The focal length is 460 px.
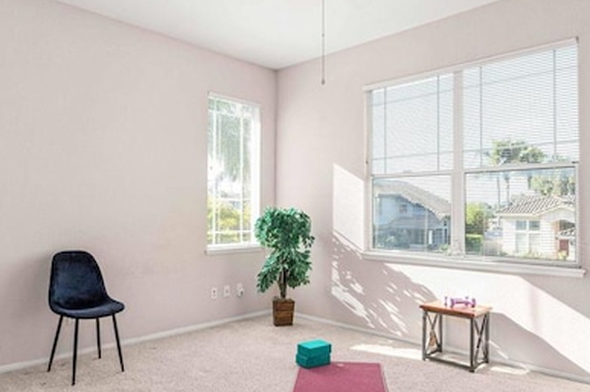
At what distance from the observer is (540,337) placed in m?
3.59

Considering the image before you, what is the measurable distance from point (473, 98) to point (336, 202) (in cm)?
175

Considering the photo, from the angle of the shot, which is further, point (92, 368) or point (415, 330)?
point (415, 330)

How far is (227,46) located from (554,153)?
328cm

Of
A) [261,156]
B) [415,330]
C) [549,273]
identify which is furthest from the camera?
[261,156]

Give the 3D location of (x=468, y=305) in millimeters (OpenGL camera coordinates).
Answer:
(1444, -919, -3748)

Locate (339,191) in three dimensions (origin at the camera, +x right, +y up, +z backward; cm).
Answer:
(49, 4, -508)

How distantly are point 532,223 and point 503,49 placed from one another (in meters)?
1.46

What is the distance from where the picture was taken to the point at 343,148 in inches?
199

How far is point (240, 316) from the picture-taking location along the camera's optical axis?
519cm

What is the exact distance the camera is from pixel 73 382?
3.23 meters

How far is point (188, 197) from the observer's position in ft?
15.7

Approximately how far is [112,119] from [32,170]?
2.74 ft

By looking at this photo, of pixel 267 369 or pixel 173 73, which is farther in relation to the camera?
pixel 173 73

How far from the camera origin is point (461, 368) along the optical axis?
144 inches

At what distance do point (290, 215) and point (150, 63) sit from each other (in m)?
2.06

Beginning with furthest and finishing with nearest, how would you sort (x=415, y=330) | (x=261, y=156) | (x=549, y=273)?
(x=261, y=156) → (x=415, y=330) → (x=549, y=273)

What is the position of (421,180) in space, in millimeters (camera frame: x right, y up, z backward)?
(1224, 135, -4464)

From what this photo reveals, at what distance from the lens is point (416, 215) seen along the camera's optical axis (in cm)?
451

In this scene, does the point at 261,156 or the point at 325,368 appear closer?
the point at 325,368

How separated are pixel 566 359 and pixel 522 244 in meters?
0.94

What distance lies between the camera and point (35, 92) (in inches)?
147

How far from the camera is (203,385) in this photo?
324 cm
